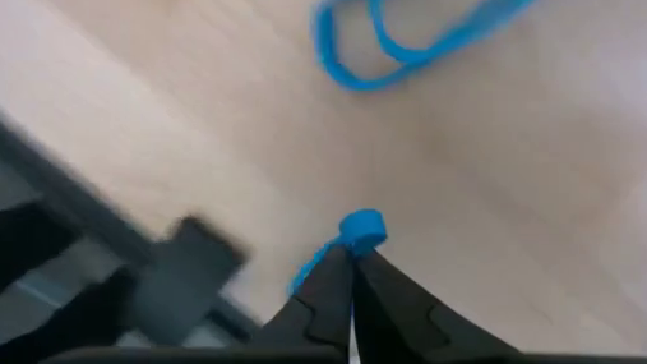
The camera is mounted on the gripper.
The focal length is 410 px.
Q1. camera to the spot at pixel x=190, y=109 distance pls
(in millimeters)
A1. 119 mm

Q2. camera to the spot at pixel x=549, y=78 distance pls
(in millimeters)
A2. 98 mm

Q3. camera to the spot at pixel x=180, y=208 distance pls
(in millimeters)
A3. 131 mm

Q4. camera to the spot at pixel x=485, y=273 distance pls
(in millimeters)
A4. 118 mm

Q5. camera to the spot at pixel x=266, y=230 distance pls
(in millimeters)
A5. 128 mm

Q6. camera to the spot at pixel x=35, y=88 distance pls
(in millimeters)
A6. 127 mm

